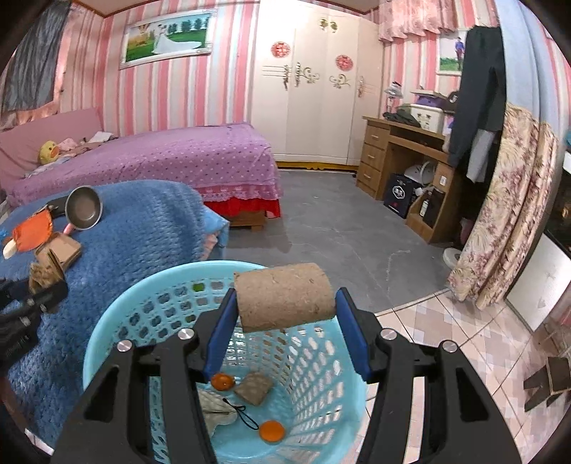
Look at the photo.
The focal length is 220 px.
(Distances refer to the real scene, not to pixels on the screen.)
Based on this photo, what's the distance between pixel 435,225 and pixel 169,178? The segment joining pixel 435,225 and pixel 169,178 has a length of 1.59 m.
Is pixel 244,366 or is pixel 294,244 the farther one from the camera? Seen from the camera, of pixel 244,366 and pixel 294,244 the further one is pixel 294,244.
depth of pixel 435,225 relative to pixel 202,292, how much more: Pixel 435,225 is farther from the camera than pixel 202,292 by 0.97 m.
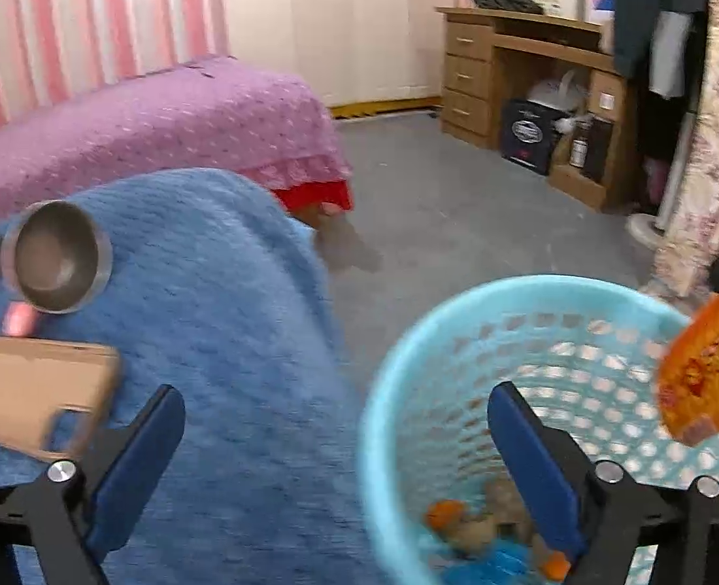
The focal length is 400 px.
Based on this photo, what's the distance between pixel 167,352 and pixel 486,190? The segment joining pixel 167,352 and pixel 486,190 has a length of 1.52 m.
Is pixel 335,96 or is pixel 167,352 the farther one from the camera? Seen from the camera, of pixel 335,96 and pixel 167,352 the further one is pixel 335,96.
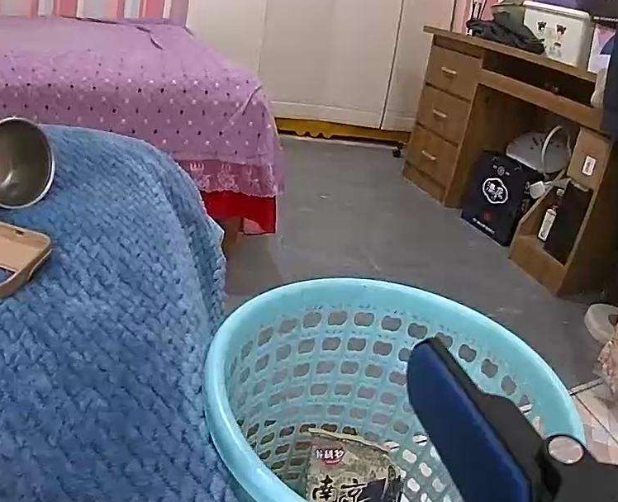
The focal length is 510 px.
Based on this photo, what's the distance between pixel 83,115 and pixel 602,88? The segment joining pixel 83,115 and pixel 602,88 has a length of 1.44 m.
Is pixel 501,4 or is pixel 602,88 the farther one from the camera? Seen from the camera, of pixel 501,4 and pixel 602,88 the further one is pixel 501,4.
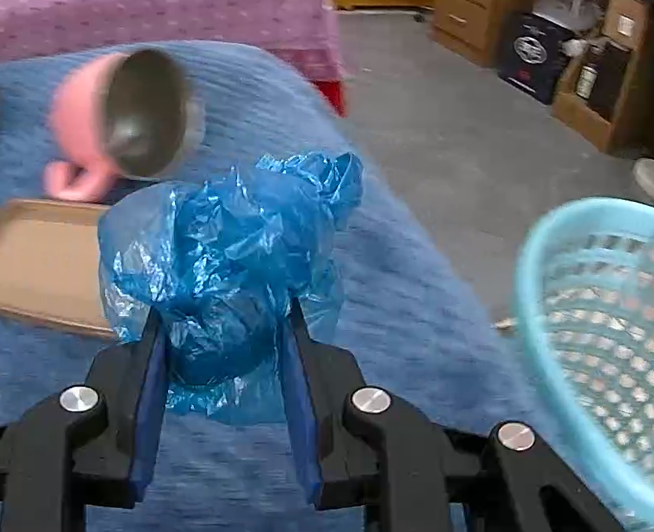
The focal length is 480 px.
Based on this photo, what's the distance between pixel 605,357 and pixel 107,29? The segment joining pixel 605,357 and pixel 107,29 has a length of 0.95 m.
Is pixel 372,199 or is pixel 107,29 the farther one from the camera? Seen from the camera, of pixel 372,199 and pixel 107,29 the further one is pixel 107,29.
